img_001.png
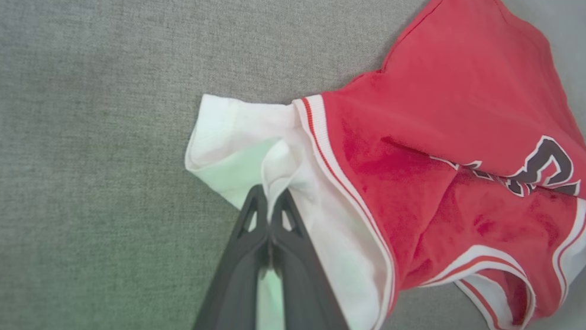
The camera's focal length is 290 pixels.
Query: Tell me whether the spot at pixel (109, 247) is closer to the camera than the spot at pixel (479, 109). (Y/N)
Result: Y.
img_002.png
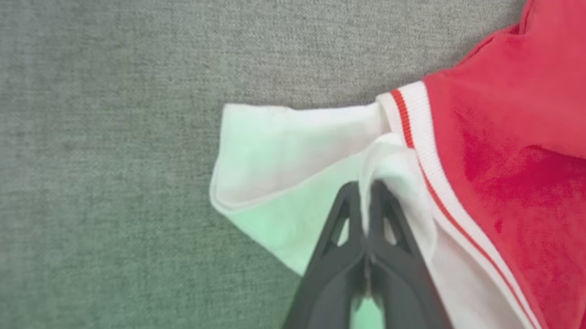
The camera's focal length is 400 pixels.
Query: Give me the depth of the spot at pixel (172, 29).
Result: Around 12.4 centimetres.
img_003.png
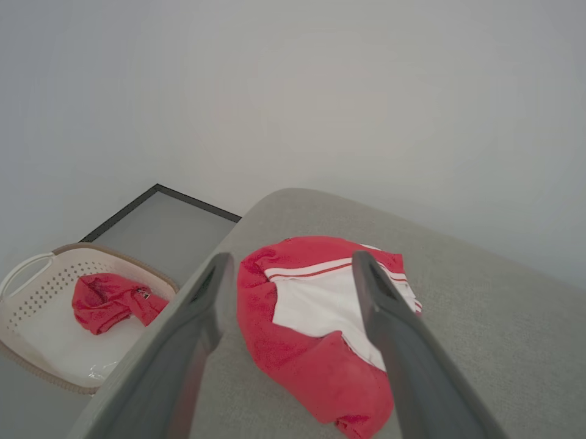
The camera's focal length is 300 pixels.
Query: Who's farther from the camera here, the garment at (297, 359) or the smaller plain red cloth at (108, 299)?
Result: The smaller plain red cloth.
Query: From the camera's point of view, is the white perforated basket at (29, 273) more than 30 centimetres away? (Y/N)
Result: Y.
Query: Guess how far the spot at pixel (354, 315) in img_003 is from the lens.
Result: Around 27.2 centimetres.
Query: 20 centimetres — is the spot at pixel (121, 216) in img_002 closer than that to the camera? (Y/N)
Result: Y.
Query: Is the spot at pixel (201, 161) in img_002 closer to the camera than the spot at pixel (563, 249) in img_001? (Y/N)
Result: Y.
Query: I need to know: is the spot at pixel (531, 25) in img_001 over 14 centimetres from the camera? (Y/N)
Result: Y.
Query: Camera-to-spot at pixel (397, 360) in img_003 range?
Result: Around 6.6 centimetres.
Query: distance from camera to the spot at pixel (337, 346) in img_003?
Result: Around 25.0 centimetres.
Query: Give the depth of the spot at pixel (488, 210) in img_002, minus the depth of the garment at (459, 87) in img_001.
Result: -8.8 centimetres.
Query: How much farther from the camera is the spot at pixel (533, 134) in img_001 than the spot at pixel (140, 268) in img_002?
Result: 8.8 centimetres.
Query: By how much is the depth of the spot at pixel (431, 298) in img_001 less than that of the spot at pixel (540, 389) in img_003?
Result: 10.7 centimetres.
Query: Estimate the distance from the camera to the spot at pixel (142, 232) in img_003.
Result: Around 90.6 centimetres.
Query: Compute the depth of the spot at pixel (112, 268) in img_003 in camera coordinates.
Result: Around 64.9 centimetres.
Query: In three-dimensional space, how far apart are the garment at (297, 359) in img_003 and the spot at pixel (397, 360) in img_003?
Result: Around 20.0 centimetres.
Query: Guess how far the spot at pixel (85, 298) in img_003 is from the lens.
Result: Around 57.6 centimetres.
